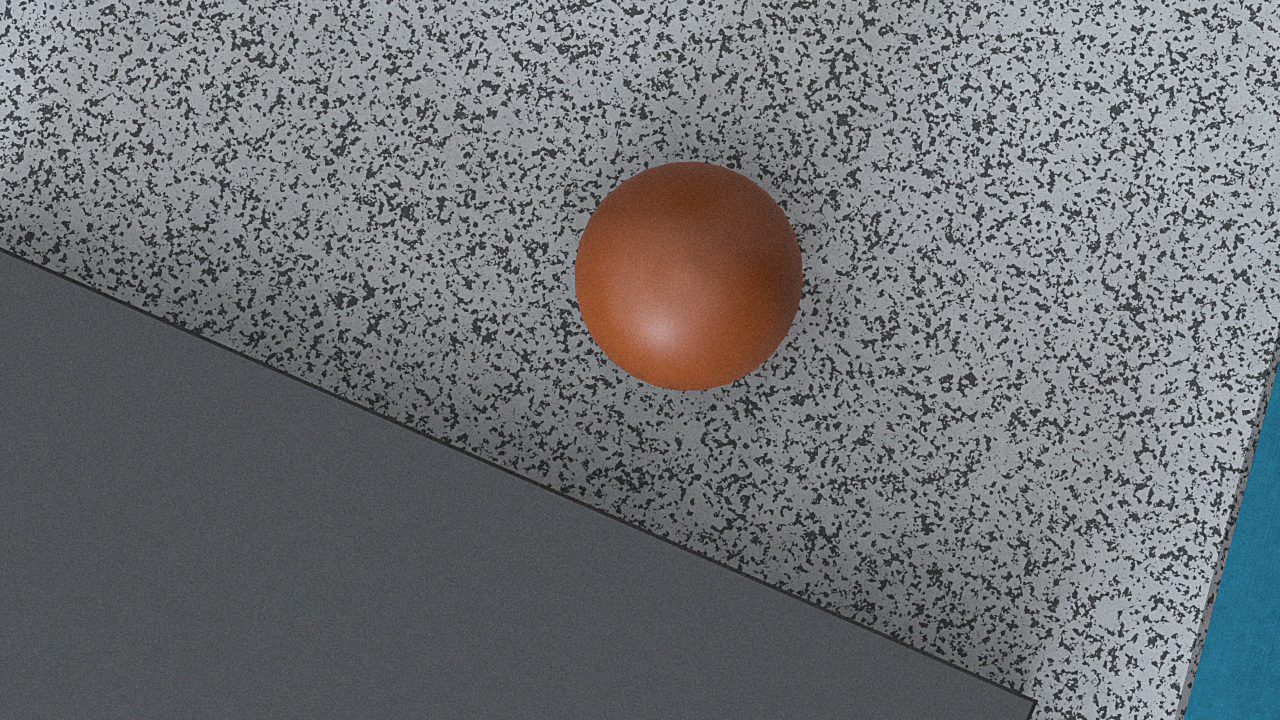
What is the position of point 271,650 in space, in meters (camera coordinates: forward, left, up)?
(1.133, 0.072, -0.057)

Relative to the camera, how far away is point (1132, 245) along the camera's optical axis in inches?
46.28

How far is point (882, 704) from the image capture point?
44.60 inches

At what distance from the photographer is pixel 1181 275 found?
3.856ft

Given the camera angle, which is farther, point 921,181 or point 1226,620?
point 1226,620

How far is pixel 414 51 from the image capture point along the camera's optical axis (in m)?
1.178

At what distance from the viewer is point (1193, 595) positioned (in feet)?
3.845

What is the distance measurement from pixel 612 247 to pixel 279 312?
79mm

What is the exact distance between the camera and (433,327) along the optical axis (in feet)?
3.854

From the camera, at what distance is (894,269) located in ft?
3.856

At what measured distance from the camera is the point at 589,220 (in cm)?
114.9

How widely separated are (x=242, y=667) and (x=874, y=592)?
13.2cm

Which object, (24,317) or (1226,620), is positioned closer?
(24,317)

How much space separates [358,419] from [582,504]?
0.047m

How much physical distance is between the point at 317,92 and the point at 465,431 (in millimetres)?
75

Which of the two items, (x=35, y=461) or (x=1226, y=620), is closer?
(x=35, y=461)

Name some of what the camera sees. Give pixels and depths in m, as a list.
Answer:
- ball (688, 276): 1.129 m

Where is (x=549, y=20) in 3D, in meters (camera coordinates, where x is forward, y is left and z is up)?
(1.178, 0.018, 0.069)
